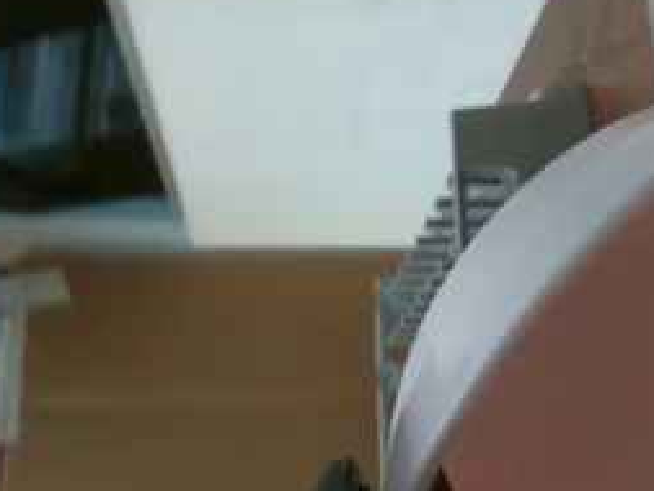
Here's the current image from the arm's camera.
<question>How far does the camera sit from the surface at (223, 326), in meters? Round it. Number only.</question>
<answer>1.17</answer>
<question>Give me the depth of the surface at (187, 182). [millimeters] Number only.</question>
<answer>1019</answer>
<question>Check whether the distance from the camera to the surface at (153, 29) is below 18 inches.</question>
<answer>no</answer>
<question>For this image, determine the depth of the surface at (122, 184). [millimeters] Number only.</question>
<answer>1206</answer>
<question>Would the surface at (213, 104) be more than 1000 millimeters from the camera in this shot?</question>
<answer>no</answer>
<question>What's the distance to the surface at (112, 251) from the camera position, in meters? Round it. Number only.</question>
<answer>1.18</answer>
